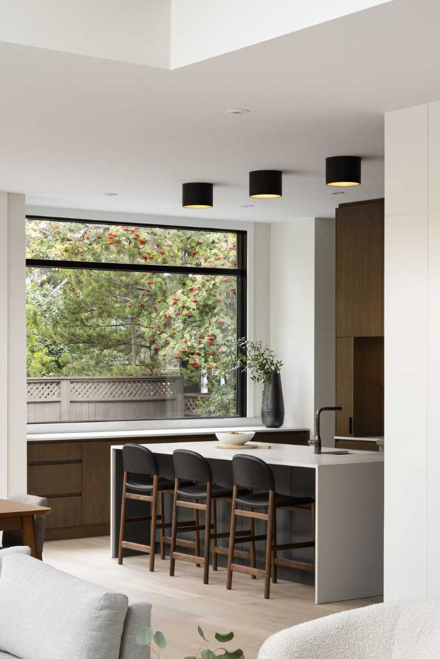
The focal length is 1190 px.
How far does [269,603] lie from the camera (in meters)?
7.14

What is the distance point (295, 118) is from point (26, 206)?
3847mm

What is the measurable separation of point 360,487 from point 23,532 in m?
2.25

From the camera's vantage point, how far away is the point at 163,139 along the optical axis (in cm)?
704

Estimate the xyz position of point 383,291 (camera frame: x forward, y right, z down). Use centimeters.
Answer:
(889, 120, -28)

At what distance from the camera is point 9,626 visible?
397cm

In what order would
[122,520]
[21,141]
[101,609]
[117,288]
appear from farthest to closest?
1. [117,288]
2. [122,520]
3. [21,141]
4. [101,609]

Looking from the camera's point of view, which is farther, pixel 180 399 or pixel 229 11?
pixel 180 399

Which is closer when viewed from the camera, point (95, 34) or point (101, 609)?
point (101, 609)

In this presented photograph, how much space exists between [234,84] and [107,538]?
5.09 meters

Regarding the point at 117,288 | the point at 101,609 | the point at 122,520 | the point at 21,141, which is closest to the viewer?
the point at 101,609

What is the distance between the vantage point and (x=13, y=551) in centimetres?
429

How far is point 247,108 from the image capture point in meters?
6.19

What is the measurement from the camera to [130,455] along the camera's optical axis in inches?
333

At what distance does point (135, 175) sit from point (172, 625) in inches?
131

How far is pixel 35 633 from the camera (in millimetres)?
3844

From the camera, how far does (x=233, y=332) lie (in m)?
11.1

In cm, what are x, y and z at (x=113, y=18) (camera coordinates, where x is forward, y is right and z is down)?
(518, -46, -134)

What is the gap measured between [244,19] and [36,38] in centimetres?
86

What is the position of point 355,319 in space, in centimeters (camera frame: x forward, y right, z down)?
(940, 105, -8)

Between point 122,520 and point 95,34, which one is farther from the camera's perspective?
point 122,520

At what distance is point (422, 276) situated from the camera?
20.1 feet

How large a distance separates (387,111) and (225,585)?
10.7ft
